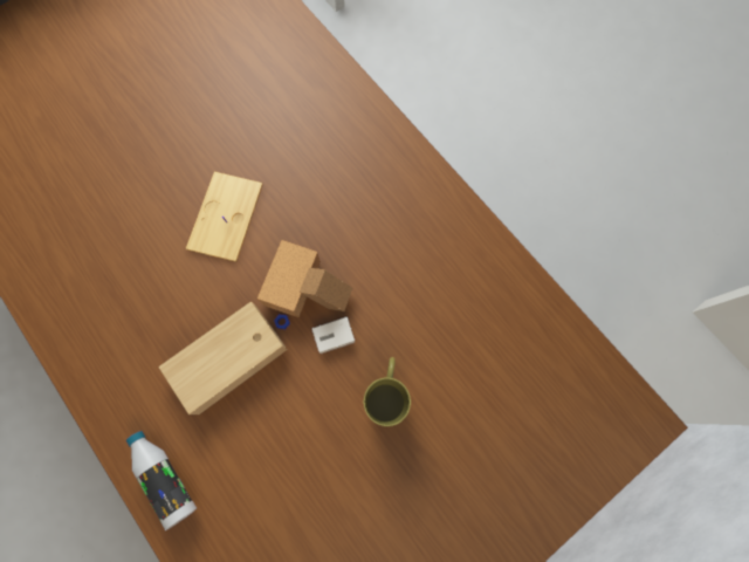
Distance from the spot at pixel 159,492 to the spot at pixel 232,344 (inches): 10.8
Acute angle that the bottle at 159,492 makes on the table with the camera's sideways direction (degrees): 54
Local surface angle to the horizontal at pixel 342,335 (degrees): 0
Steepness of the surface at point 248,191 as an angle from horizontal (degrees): 0
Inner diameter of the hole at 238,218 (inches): 1.0
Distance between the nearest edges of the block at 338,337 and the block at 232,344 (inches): 2.3
